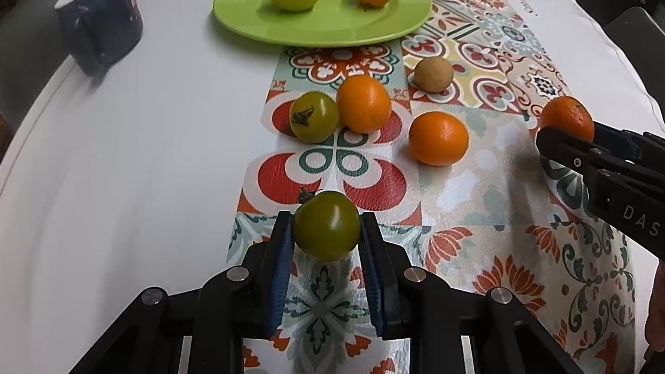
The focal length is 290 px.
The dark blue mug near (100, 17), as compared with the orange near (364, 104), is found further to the left in the image.
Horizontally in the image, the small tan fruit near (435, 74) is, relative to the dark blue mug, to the right.
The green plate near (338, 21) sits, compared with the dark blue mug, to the right in the photo.
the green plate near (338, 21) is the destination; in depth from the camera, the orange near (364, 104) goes farther
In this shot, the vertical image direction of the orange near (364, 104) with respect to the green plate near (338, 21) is down.
